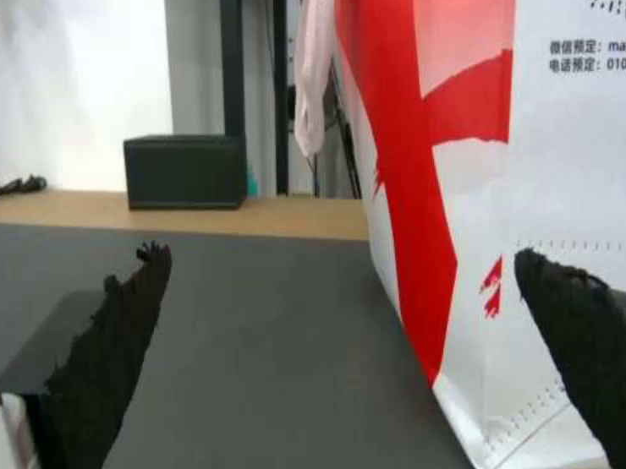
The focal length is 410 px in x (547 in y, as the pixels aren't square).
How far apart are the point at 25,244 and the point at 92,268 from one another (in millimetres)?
163

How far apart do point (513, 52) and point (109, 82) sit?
88.0 centimetres

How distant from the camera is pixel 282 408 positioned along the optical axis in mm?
272

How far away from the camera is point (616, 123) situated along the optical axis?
0.192 m

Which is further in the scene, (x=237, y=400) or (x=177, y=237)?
(x=177, y=237)

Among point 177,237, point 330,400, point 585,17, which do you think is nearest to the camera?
point 585,17

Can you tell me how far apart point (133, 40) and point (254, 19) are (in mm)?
554

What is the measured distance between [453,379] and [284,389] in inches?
4.76

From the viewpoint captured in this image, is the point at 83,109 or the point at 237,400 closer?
the point at 237,400

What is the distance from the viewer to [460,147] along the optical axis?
0.203 metres

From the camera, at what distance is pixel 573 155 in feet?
0.638

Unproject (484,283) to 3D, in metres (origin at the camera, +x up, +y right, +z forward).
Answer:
(-0.018, 0.085, 0.205)

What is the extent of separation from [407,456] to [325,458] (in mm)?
47

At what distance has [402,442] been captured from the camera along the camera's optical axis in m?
0.244

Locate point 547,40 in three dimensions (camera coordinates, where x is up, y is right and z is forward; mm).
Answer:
(66, 106, 190)

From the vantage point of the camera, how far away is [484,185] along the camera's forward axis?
0.201m

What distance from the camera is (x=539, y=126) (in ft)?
0.636

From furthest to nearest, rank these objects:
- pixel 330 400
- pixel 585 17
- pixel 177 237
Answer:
1. pixel 177 237
2. pixel 330 400
3. pixel 585 17

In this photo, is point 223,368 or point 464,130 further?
point 223,368

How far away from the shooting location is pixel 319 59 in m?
0.275

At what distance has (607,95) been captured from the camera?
19.1 centimetres

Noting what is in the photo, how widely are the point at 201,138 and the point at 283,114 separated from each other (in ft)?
2.513

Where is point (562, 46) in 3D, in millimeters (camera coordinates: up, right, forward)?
(63, 112, 189)
